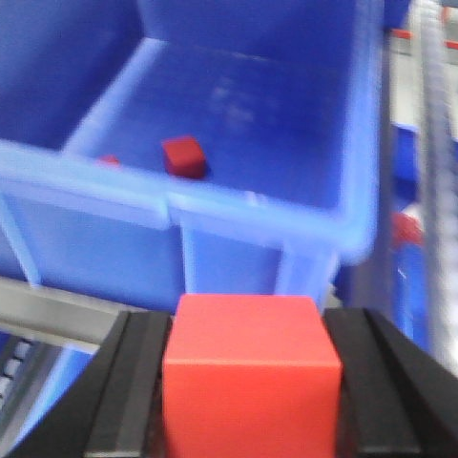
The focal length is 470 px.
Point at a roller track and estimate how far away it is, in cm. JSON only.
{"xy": [441, 192], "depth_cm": 56.7}
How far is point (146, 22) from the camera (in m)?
0.707
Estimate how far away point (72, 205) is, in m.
0.311
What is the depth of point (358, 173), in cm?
29.8
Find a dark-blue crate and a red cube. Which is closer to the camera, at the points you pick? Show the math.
Dark-blue crate: at (341, 223), depth ≈ 26.8 cm
Red cube: at (250, 376), depth ≈ 8.9 cm
Depths: 8.9 < 26.8
Closer to the camera: red cube
